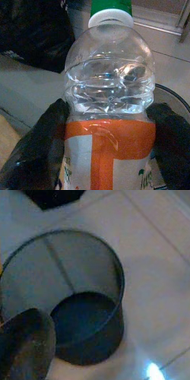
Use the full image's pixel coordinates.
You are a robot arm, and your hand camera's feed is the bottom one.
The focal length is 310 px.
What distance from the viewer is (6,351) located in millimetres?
73

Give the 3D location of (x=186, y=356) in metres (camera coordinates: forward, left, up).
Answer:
(0.744, -0.229, -0.180)

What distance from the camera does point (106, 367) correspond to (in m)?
0.76

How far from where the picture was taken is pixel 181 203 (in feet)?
3.07

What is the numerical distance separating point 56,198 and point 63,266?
1.114 feet

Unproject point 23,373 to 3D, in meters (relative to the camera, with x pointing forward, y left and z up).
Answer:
(0.075, 0.017, -0.021)

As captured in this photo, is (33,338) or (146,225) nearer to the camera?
(33,338)

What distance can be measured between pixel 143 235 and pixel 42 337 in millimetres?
860

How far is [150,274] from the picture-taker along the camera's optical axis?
2.824ft

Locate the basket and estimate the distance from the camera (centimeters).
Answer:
[61,295], 82.2 centimeters

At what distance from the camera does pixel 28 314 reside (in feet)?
0.31

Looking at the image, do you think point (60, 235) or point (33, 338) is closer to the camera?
point (33, 338)

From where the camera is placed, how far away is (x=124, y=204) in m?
0.98

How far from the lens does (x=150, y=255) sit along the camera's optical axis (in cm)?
88.7

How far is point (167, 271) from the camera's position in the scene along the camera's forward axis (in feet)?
2.81

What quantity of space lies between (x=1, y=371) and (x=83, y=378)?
0.73 m

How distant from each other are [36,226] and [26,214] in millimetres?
63

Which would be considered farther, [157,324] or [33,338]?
[157,324]
